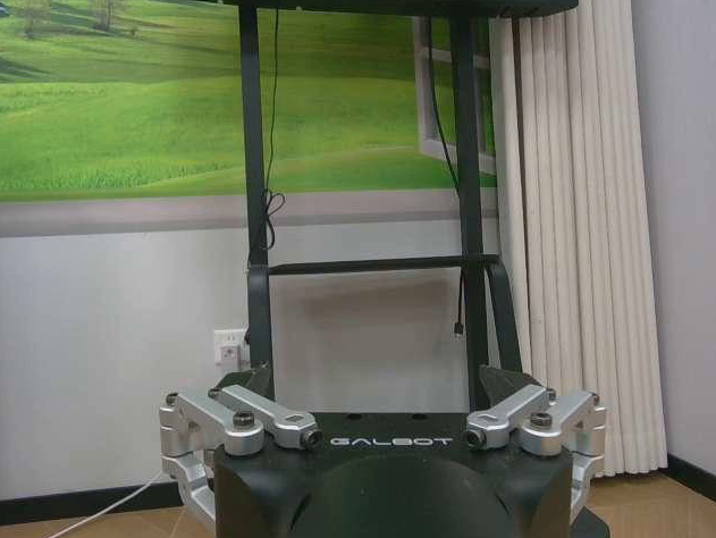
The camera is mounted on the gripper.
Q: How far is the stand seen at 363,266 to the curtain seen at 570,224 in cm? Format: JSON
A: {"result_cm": 57.2}
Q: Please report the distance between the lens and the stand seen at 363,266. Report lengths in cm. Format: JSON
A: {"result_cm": 86.4}
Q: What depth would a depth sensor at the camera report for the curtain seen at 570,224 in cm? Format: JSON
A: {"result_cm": 109.3}
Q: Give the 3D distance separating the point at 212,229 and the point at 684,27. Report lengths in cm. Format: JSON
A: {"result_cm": 121.2}
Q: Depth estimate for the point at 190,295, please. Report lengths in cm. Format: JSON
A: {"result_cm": 110.5}
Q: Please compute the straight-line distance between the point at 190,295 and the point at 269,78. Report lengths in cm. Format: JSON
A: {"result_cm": 58.7}
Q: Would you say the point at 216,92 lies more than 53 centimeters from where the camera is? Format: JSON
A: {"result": true}
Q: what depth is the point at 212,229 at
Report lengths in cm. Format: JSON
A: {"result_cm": 111.3}
